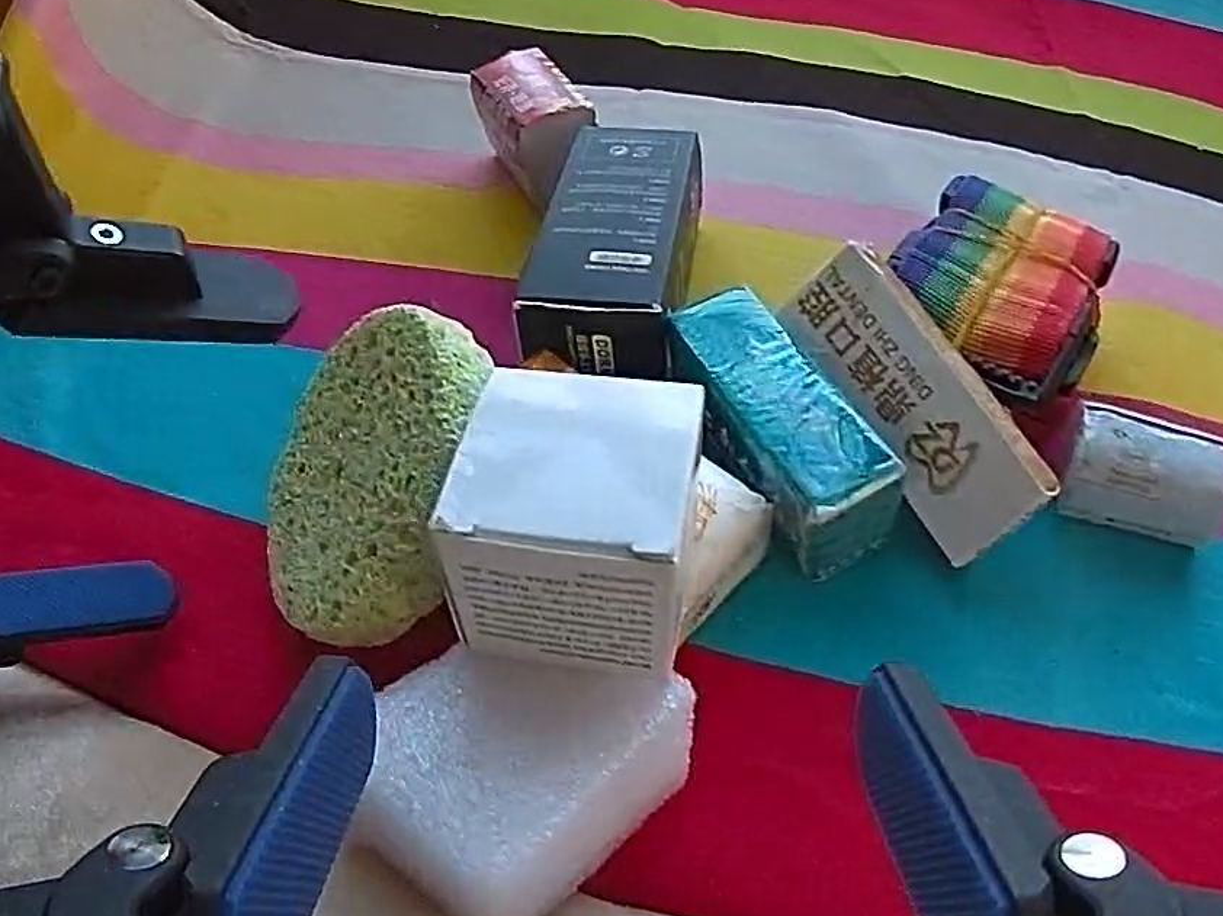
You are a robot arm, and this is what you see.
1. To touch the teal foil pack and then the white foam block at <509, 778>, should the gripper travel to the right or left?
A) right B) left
B) left
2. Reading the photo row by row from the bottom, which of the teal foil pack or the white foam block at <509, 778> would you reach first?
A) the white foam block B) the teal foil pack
A) the white foam block
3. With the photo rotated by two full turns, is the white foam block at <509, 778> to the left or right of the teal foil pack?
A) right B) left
B) left
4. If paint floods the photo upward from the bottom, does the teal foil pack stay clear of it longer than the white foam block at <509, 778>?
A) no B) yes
B) yes
